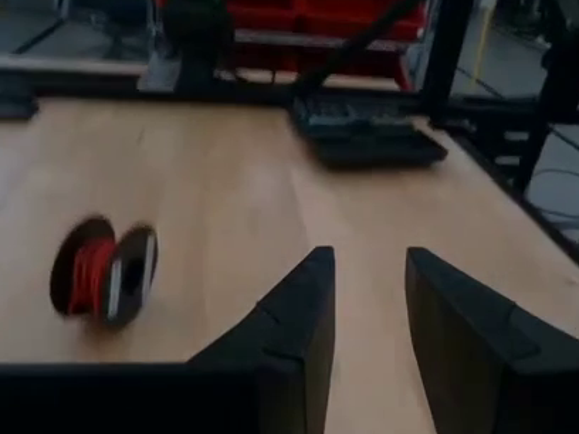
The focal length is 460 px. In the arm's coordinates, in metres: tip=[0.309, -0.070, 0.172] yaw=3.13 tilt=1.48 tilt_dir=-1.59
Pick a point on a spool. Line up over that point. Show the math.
Spool: at (104, 270)
Where the gripper would land: below the image
Error right in the image ≈ -0.128 m
Error up in the image ≈ 0.129 m
Image right, in the arm's axes = (cos(yaw), sin(yaw)) = (cos(3.13), sin(3.13)) = (-1.000, 0.012)
Image up, in the arm's axes = (-sin(yaw), cos(yaw)) = (-0.012, -1.000)
Move = error right × image right + error up × image up = -0.128 × (-1.000, 0.012) + 0.129 × (-0.012, -1.000) = (0.126, -0.131) m
New position = tip + move = (0.309, -0.070) + (0.126, -0.131) = (0.435, -0.201) m
Distance to move = √(0.126² + (-0.131)²) = 0.182 m
Already lined up (within 0.02 m)? 0.182 ≥ 0.02, so no
